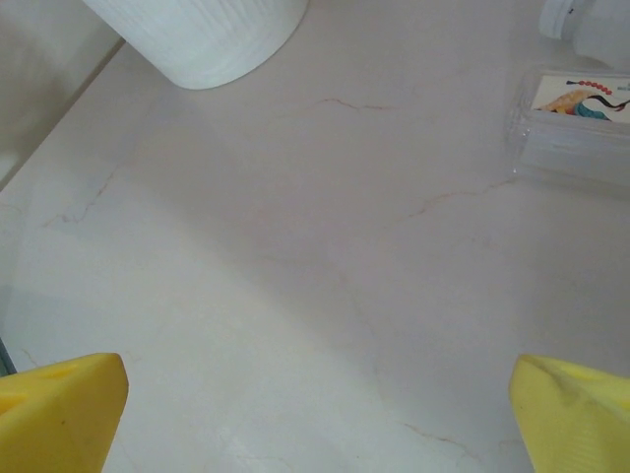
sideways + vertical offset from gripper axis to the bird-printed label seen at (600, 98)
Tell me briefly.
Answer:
It's 6.2 inches to the right and 1.8 inches up.
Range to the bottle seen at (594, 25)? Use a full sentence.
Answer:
Looking through the camera, the bottle seen at (594, 25) is about 9.9 inches away.
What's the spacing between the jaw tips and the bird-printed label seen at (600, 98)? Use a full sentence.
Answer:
The distance from the fingertips to the bird-printed label seen at (600, 98) is 9.0 inches.
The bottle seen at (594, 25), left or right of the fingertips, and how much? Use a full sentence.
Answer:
To line the gripper up with the bottle seen at (594, 25), it needs to move 7.1 inches to the right.
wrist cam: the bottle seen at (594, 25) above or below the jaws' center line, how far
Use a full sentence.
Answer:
Aligning the fingers with the bottle seen at (594, 25), as seen in the wrist camera, takes a vertical move of 3.3 inches up.
